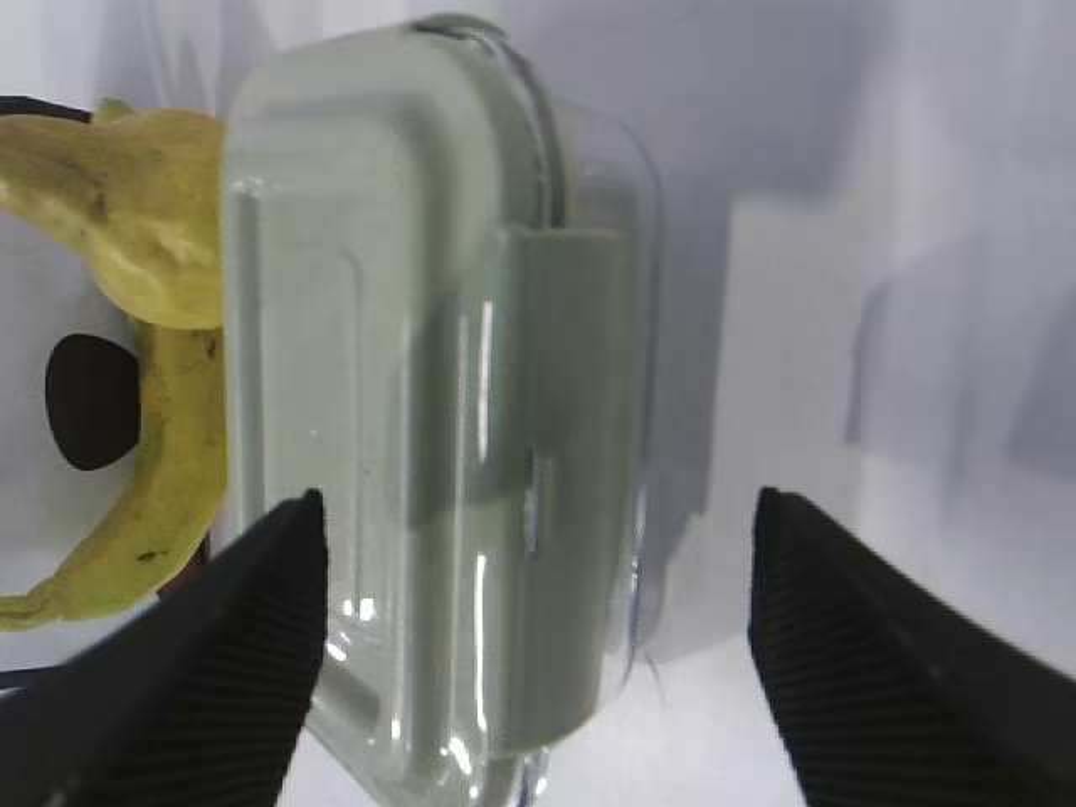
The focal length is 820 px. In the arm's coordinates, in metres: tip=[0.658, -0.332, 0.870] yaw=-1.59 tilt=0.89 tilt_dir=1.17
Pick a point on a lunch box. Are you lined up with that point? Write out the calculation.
Lunch box: pixel (439, 422)
Spot straight below the gripper: (751, 479)
Error right in the image ≈ -0.019 m
Error up in the image ≈ 0.017 m
Image right, in the arm's axes = (cos(yaw), sin(yaw)) = (cos(-1.59), sin(-1.59)) = (-0.019, -1.000)
Image up, in the arm's axes = (-sin(yaw), cos(yaw)) = (1.000, -0.019)
Move = error right * image right + error up * image up = -0.019 * (-0.019, -1.000) + 0.017 * (1.000, -0.019) = (0.017, 0.019) m
Goal = tip + move = (0.658, -0.332) + (0.017, 0.019) = (0.675, -0.313) m
Distance to move = sqrt(0.017^2 + 0.019^2) = 0.025 m
Lined up (within 0.02 m)? 0.025 >= 0.02, so no
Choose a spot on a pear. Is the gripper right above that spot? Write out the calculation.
Pear: pixel (143, 202)
Spot straight below the gripper: (751, 479)
Error right in the image ≈ -0.176 m
Error up in the image ≈ 0.060 m
Image right, in the arm's axes = (cos(yaw), sin(yaw)) = (cos(-1.59), sin(-1.59)) = (-0.019, -1.000)
Image up, in the arm's axes = (-sin(yaw), cos(yaw)) = (1.000, -0.019)
Move = error right * image right + error up * image up = -0.176 * (-0.019, -1.000) + 0.060 * (1.000, -0.019) = (0.063, 0.175) m
Goal = tip + move = (0.658, -0.332) + (0.063, 0.175) = (0.721, -0.157) m
Distance to move = sqrt(0.063^2 + 0.175^2) = 0.186 m
Lined up (within 0.02 m)? 0.186 >= 0.02, so no
